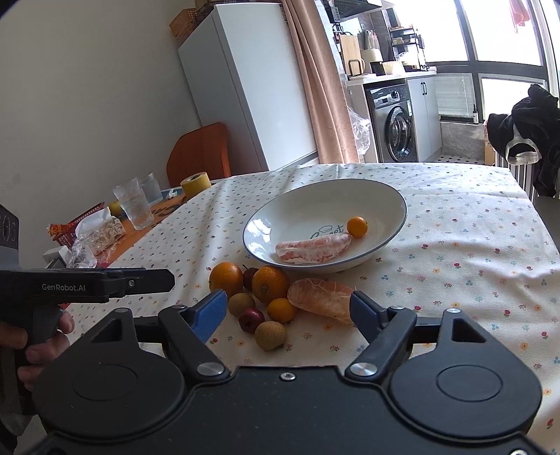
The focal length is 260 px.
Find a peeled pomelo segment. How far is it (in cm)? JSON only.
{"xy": [315, 296], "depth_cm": 22.7}
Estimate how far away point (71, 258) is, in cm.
44.7
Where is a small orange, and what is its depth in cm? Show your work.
Location: (356, 226)
Edges: (349, 219), (365, 234)
Apparent size = sqrt((365 - 349)^2 + (234 - 219)^2) = 22 px
True size: about 2.6 cm
Distance from the camera = focal length * true size / apparent size = 260 * 2.6 / 22 = 30.7 cm
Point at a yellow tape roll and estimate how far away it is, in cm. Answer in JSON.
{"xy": [195, 183], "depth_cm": 65.8}
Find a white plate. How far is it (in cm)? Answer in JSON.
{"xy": [312, 210], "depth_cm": 38.9}
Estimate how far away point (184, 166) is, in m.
1.321
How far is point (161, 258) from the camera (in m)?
0.417
